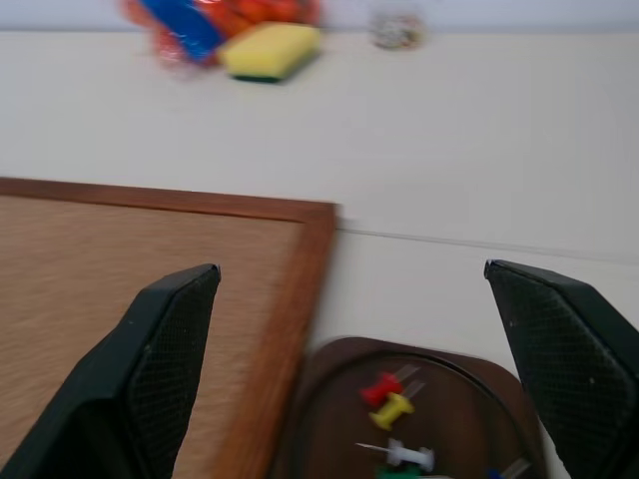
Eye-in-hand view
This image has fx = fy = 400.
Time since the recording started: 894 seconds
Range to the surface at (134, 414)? ~0.058 metres.
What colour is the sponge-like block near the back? Yellow with a dark green base
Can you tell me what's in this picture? Two dark gripper fingers reach over a white surface with a wood-framed board, a dark brown container holding colourful push pins, and a few blurry items at the back.
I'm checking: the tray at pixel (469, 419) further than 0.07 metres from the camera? Yep.
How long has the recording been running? It has been running for 894 seconds.
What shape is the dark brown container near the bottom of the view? It looks like a square with rounded corners.
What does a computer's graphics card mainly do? It processes and renders the images shown on the screen.
